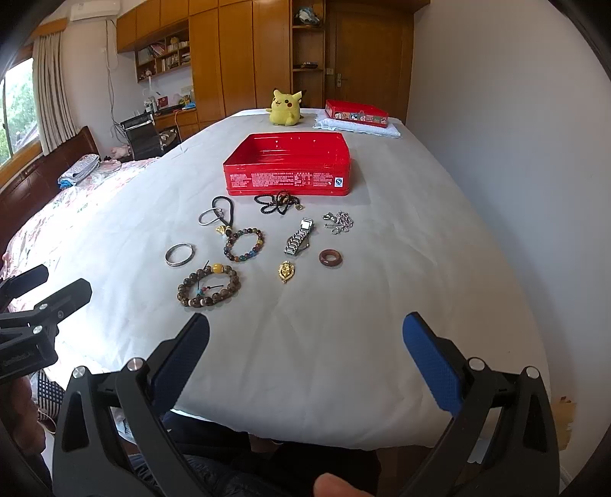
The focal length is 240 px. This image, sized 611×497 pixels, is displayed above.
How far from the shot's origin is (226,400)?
0.612 feet

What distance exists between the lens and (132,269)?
303mm

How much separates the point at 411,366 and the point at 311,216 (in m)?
0.281

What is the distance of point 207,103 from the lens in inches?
80.89

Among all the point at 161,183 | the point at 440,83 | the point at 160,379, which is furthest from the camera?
the point at 440,83

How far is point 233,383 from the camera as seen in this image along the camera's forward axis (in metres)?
0.199

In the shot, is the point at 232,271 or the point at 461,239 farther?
the point at 461,239

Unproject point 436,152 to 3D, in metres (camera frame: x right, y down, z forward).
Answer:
(1.108, -0.839, 1.664)

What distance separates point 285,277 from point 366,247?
129mm

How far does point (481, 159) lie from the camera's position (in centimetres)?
101.4

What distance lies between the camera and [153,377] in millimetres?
58

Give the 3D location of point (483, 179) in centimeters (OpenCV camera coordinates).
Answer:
(101.8, -41.1, 102.3)

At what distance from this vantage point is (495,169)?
89.2 cm

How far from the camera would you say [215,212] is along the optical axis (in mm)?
409

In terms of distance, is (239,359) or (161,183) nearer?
(239,359)

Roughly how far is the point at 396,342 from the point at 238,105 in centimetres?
261.1

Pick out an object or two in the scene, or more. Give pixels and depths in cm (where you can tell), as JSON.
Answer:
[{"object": "brown bead bracelet", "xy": [208, 287]}, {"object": "yellow plush toy", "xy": [285, 108], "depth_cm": 81.2}, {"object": "open red tin box", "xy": [290, 164], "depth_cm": 40.7}, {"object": "silver chain", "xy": [339, 222]}, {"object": "gold pendant", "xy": [285, 272], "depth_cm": 30.2}, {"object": "metal watch", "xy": [300, 237], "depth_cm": 34.8}]

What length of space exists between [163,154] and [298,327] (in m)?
2.654
